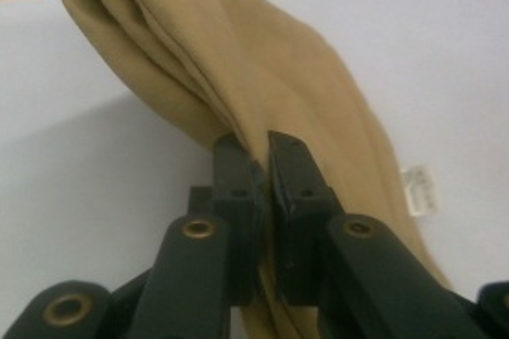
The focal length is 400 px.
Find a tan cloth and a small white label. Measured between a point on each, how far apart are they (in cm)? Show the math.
Tan cloth: pixel (224, 63), depth: about 10.6 cm
Small white label: pixel (416, 174), depth: about 23.5 cm
Offset across the image: about 12.3 cm
Depth offset = 23.5 - 10.6 = 12.9 cm
Distance = sqrt(offset across the image^2 + depth offset^2) = sqrt(12.3^2 + 12.9^2) = 17.8 cm
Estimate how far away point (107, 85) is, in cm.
21.6
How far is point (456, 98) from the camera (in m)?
0.294
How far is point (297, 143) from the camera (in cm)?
10.6
